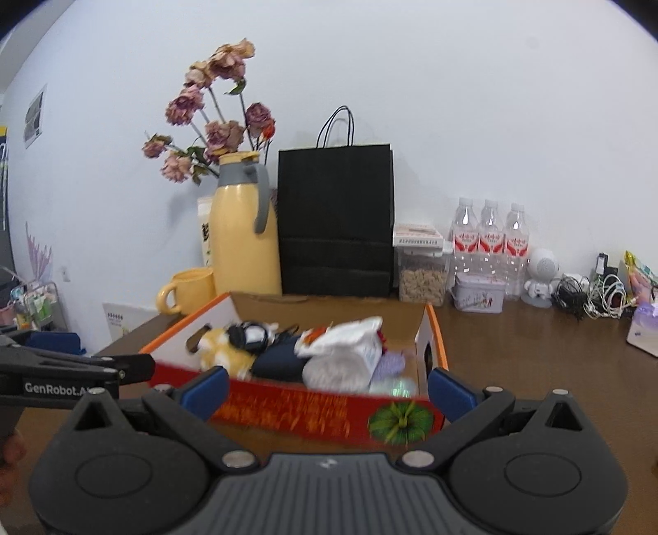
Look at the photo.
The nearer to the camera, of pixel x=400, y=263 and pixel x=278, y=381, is pixel x=278, y=381.
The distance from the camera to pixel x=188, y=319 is 39.0 centimeters.
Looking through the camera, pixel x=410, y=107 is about 59.4 centimeters away.
